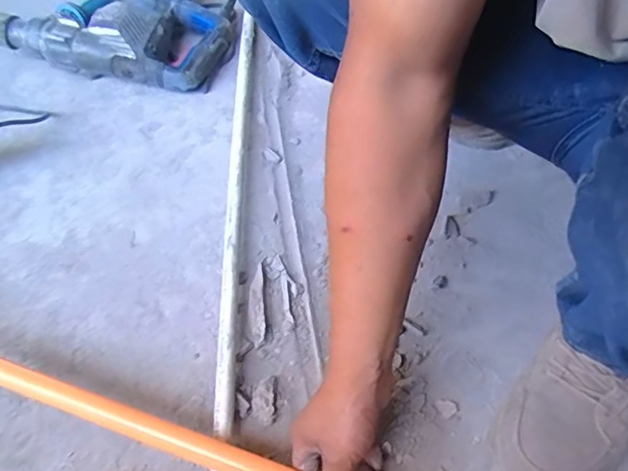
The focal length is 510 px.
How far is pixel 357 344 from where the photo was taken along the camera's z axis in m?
0.416

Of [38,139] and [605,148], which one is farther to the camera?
[38,139]

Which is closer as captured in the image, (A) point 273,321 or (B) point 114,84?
(A) point 273,321

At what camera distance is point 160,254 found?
26.30 inches

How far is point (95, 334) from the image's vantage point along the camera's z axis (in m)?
0.600

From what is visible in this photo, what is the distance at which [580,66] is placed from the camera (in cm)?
42.0

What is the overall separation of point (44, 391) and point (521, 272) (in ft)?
1.863

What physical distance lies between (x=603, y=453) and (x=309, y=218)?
420 mm

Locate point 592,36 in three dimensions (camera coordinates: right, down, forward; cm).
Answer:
(14.1, -10.1, 26.1)

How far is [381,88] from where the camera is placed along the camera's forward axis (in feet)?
1.143

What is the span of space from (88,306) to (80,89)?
16.80 inches

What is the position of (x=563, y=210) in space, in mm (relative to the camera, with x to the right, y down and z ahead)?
(347, -36, 720)

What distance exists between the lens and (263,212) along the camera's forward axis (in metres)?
0.700

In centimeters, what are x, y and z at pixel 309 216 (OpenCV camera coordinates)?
(-0.6, -2.7, 70.8)

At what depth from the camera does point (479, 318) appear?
624 mm

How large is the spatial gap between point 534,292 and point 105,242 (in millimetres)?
562

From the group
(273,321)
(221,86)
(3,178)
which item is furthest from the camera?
(221,86)

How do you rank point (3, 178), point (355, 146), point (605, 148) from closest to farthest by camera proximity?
point (605, 148) → point (355, 146) → point (3, 178)

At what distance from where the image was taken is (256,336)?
0.591 metres

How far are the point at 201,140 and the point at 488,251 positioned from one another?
0.459 m

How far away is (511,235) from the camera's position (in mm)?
693

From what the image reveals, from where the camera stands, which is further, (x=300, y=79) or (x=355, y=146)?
(x=300, y=79)

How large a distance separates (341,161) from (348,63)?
0.070 m
